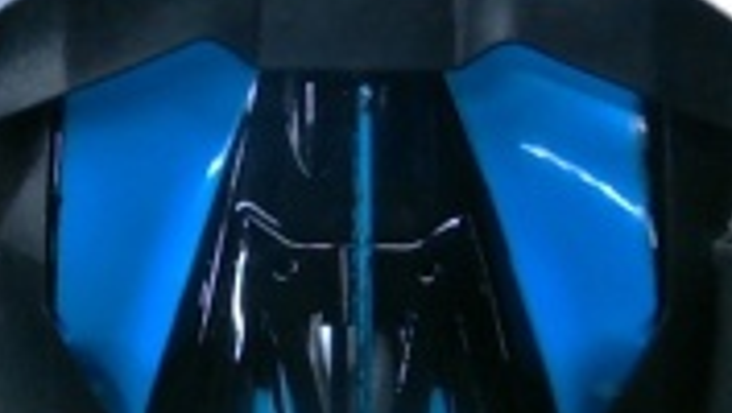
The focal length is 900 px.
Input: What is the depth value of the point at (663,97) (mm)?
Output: about 75 mm
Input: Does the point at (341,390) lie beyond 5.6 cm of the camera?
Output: yes
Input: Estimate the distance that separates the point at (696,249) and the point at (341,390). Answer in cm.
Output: about 3.2 cm
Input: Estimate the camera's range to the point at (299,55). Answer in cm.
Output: about 7.1 cm
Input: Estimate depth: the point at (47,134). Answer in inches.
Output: about 2.9 in
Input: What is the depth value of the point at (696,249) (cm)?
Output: about 8.0 cm
